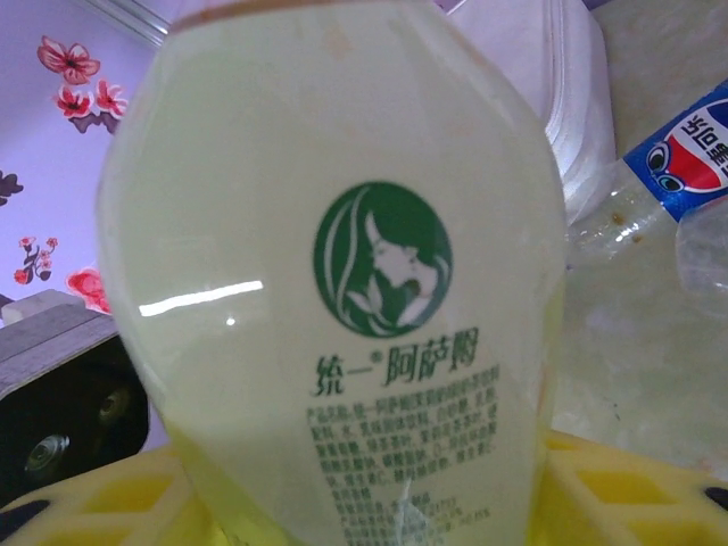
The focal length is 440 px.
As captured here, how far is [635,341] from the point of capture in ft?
0.956

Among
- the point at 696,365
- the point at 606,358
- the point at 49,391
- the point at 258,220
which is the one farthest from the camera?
the point at 606,358

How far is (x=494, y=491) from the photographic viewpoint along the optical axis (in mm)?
65

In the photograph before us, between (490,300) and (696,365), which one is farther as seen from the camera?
(696,365)

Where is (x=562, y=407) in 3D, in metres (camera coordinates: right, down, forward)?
(0.139, 0.095, 0.313)

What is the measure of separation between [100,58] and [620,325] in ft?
2.364

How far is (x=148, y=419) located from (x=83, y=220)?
0.592m

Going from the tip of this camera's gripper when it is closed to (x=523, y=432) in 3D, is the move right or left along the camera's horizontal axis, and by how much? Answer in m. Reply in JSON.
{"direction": "right", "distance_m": 0.022}

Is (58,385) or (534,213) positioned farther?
(58,385)

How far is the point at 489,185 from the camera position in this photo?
0.062 meters

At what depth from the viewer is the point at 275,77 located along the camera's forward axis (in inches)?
2.25

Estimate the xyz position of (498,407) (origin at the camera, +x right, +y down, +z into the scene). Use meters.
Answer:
(0.019, 0.019, 0.063)

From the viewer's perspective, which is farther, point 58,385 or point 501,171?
point 58,385

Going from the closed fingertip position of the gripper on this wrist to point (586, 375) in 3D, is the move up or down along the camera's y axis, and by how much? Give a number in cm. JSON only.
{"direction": "down", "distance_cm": 3.5}

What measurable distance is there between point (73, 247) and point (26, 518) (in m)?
0.651

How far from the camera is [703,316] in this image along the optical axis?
0.877 ft

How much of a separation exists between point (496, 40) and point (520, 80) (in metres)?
0.064

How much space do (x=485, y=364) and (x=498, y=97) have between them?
0.039 meters

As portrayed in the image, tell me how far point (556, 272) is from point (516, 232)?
0.011m

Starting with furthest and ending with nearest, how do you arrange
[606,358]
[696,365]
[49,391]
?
[606,358] → [696,365] → [49,391]

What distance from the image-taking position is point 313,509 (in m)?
0.060

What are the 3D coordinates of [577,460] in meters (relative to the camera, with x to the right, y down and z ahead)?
(0.035, 0.031, 0.072)

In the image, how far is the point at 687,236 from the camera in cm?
28.9

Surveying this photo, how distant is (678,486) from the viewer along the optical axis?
0.207ft

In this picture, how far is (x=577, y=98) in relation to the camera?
315 millimetres

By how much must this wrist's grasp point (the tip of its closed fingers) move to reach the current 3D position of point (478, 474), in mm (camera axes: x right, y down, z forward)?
(14, -8, -30)

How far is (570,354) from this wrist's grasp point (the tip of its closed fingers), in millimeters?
273
